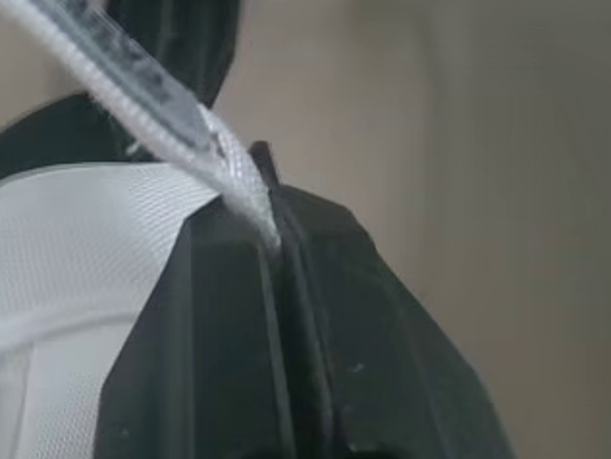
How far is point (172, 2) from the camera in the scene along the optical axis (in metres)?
0.198

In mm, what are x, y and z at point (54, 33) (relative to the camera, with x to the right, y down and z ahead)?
(-23, -18, 67)

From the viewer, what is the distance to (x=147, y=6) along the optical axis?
196mm

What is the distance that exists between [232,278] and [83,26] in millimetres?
27

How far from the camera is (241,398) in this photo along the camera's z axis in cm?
6.1

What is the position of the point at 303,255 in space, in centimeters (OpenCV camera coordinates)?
(0.0, 0.2, 7.5)

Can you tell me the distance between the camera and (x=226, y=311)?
0.220ft

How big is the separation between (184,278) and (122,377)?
0.036ft

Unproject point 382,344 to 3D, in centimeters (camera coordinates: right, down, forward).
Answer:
(0.6, 1.0, 6.7)

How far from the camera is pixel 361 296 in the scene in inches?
2.80

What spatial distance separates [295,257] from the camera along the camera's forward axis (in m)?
0.075

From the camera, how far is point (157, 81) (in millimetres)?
73

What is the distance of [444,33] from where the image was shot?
0.877 ft

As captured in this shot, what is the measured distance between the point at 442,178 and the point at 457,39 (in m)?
0.062

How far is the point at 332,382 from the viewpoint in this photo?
63 mm
